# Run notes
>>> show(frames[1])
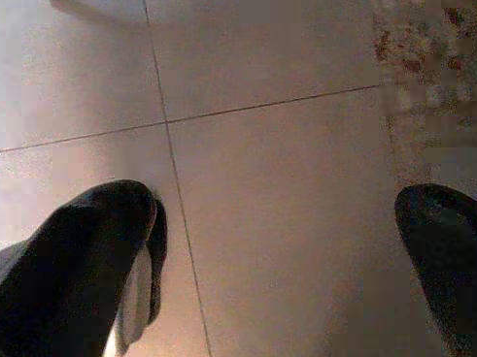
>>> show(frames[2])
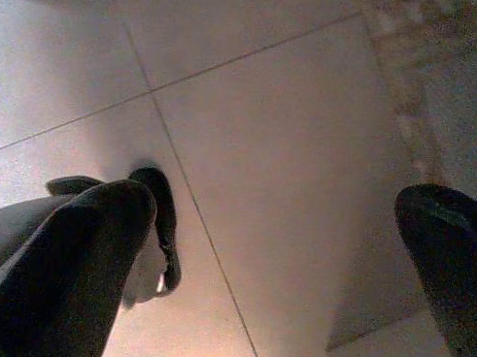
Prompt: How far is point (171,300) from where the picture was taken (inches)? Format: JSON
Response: {"value_in": 25.1}

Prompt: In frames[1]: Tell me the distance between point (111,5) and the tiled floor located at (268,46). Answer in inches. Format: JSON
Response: {"value_in": 10.0}

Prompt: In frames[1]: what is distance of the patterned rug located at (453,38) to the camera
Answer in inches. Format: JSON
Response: {"value_in": 26.7}

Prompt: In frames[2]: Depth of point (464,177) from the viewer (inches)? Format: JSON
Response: {"value_in": 26.7}

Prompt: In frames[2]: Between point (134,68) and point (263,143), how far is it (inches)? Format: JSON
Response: {"value_in": 9.2}

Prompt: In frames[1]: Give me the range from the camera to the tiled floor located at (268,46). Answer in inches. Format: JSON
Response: {"value_in": 24.8}

